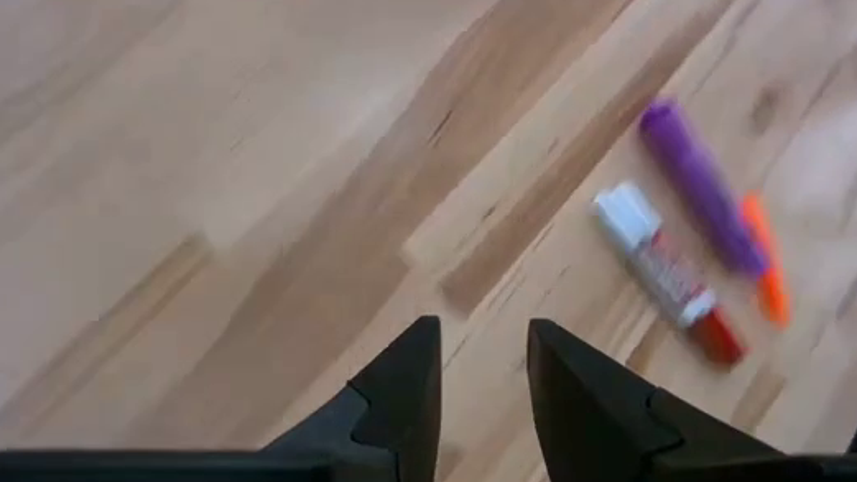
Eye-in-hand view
move to the purple highlighter @ <683, 157> in tool frame (cm; use signs: + is right and down and forward) = (10.8, -1.0, 16.9)
lateral gap from the jaws to the orange marker @ <772, 280> (cm; count right as positive) = 18.6
the red marker @ <683, 298> left or right of hand = right
the orange marker @ <772, 280> depth along approach from fingertips (cm) = 19.8
